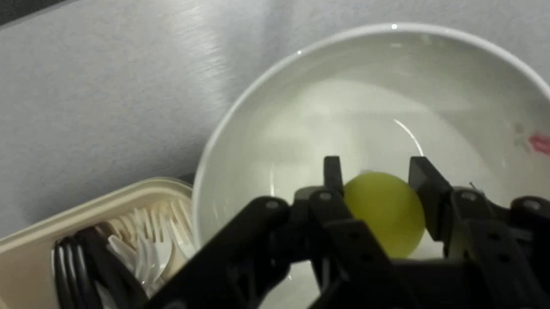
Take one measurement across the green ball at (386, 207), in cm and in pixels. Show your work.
Physical size ≈ 3.7 cm
Edges: (359, 175), (418, 243)
Size in the image = √((418 - 359)² + (243 - 175)²) = 90 px
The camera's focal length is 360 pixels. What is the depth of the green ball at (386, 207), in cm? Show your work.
Distance from the camera = focal length · physical size / size in the image = 360 · 3.7 / 90 = 14.8 cm
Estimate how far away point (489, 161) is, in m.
0.206
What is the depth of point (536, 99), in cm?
15.1
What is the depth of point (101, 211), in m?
0.191
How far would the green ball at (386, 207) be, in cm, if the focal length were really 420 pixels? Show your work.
Distance from the camera = focal length · physical size / size in the image = 420 · 3.7 / 90 = 17.3 cm
